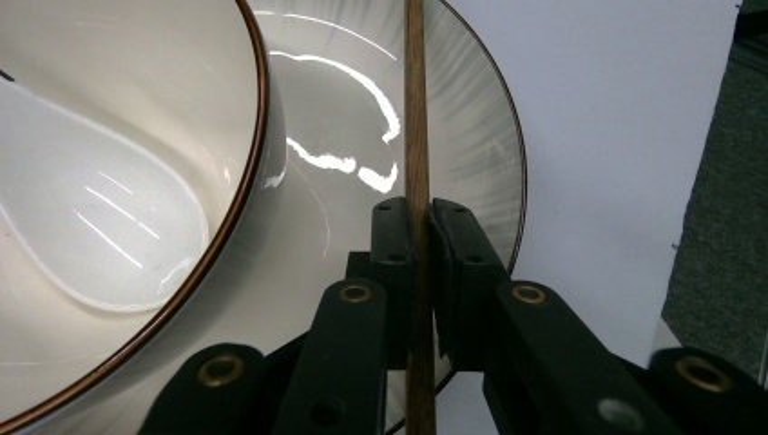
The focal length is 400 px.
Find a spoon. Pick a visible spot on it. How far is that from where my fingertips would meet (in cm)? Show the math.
Where the fingertips would meet: pixel (414, 240), depth ~ 11.2 cm
Spoon: pixel (98, 225), depth ~ 10.6 cm
Forward = object depth - fingertip depth = 10.6 - 11.2 = -0.6 cm
Right of the fingertips ~ -8.6 cm
Down from the fingertips ~ -0.4 cm
Total distance = sqrt(forward**2 + right**2 + down**2) = sqrt((-0.6)**2 + (-8.6)**2 + (-0.4)**2) = 8.6 cm
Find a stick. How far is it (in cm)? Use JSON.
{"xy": [417, 136], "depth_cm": 11.3}
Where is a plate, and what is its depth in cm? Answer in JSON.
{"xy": [480, 153], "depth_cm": 12.9}
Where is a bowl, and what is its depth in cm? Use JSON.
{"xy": [136, 109], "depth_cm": 12.6}
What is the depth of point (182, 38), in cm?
10.9
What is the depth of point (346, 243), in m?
0.14
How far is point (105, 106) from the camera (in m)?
0.12
